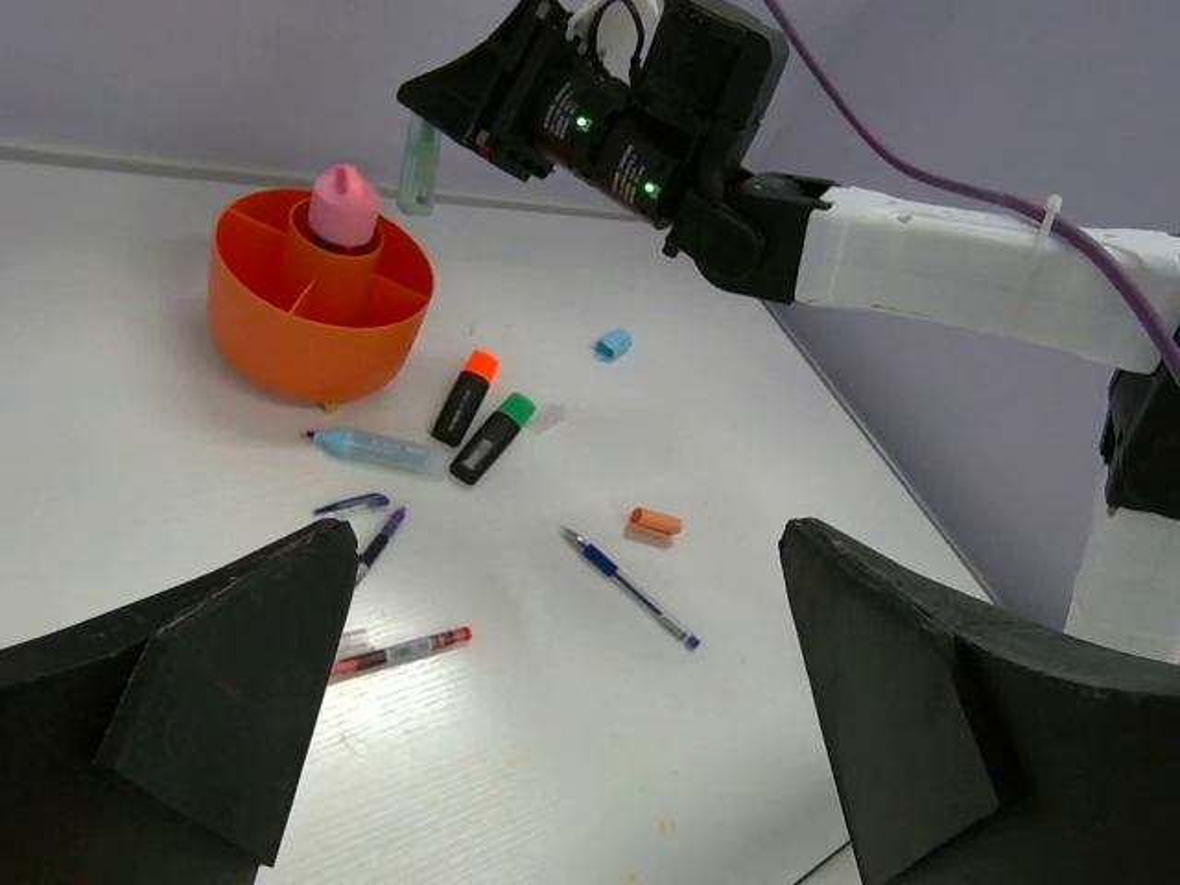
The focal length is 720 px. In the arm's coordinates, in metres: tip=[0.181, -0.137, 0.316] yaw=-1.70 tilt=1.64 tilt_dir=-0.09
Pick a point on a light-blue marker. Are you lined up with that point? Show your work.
Light-blue marker: pixel (362, 447)
Spot straight below the gripper: (321, 877)
Gap right in the image: about -0.042 m (measured in the arm's xy plane; from this camera angle, the point appears right of the landing spot)
Gap up in the image: about 0.267 m
Image right, in the arm's axes = (cos(yaw), sin(yaw)) = (cos(-1.70), sin(-1.70)) = (-0.129, -0.992)
Image up, in the arm's axes = (-sin(yaw), cos(yaw)) = (0.992, -0.129)
Move = gap right * image right + gap up * image up = -0.042 * (-0.129, -0.992) + 0.267 * (0.992, -0.129) = (0.270, 0.007) m
Goal = tip + move = (0.181, -0.137) + (0.270, 0.007) = (0.451, -0.130) m
Distance to move = sqrt(0.270^2 + 0.007^2) = 0.270 m
Lined up (within 0.02 m)? 0.270 >= 0.02, so no
